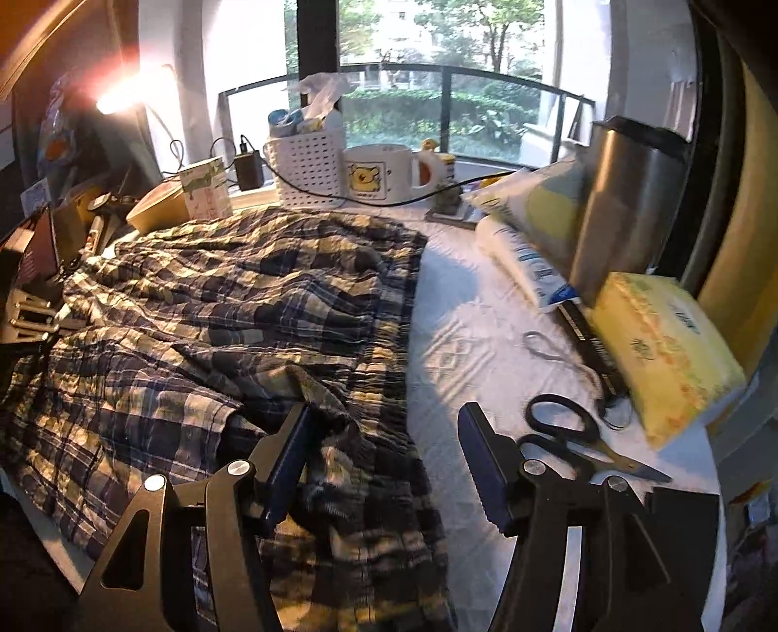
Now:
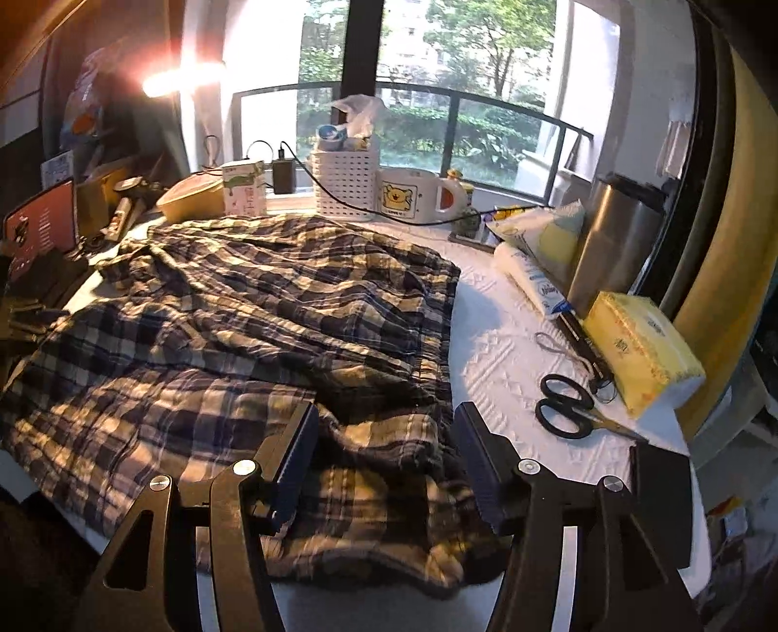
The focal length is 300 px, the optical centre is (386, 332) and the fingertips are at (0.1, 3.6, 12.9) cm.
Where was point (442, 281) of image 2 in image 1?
[404, 254]
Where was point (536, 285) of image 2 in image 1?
[527, 268]
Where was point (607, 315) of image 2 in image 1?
[621, 305]
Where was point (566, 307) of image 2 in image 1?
[567, 295]
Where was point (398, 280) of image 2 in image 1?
[350, 262]
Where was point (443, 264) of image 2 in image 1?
[406, 235]
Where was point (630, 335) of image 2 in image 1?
[653, 334]
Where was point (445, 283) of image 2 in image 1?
[408, 256]
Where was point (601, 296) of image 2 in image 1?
[612, 279]
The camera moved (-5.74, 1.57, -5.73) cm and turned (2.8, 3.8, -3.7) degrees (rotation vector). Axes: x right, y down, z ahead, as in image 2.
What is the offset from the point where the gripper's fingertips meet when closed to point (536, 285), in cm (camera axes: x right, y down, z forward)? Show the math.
In image 1: (527, 268)
Lens distortion: too large to triangulate
Depth ≈ 29.8 cm
Right of the camera ≈ 16.4 cm
Down from the camera ≈ -5.2 cm
Offset = (right, down, depth) − fingertips = (16.4, -5.2, 29.8) − (0.1, 3.6, 12.9) = (16.3, -8.8, 16.9) cm
Would the fingertips close on that exact spot? no
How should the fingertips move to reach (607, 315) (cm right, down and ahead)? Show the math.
In image 1: (621, 305)
Lens distortion: too large to triangulate
Depth ≈ 23.0 cm
Right of the camera ≈ 21.1 cm
Down from the camera ≈ -1.7 cm
Offset = (right, down, depth) − fingertips = (21.1, -1.7, 23.0) − (0.1, 3.6, 12.9) = (21.0, -5.3, 10.1) cm
Would the fingertips close on that exact spot? no
